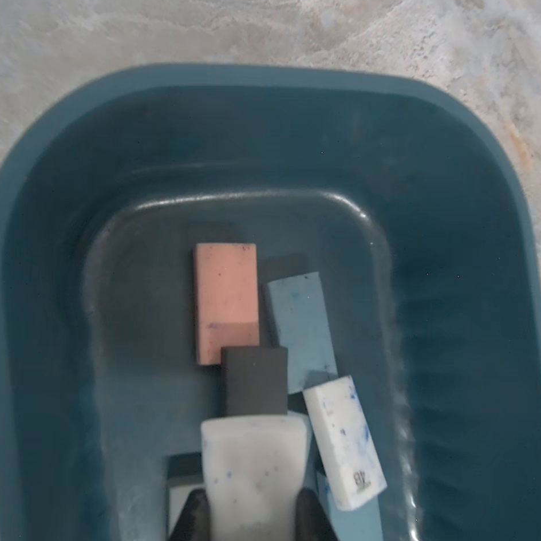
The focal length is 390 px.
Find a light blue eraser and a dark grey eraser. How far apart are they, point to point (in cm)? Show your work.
Light blue eraser: pixel (297, 307), depth ≈ 16.0 cm
Dark grey eraser: pixel (256, 367), depth ≈ 14.3 cm
Difference in the image plane ≈ 2.6 cm
Depth difference = 16.0 - 14.3 = 1.7 cm
Total distance = √(difference in the image plane² + depth difference²) = √(2.6² + 1.7²) = 3.1 cm
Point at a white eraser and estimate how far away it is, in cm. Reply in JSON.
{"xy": [347, 450], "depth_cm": 15.3}
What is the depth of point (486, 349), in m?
0.146
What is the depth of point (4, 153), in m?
0.140
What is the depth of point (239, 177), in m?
0.152
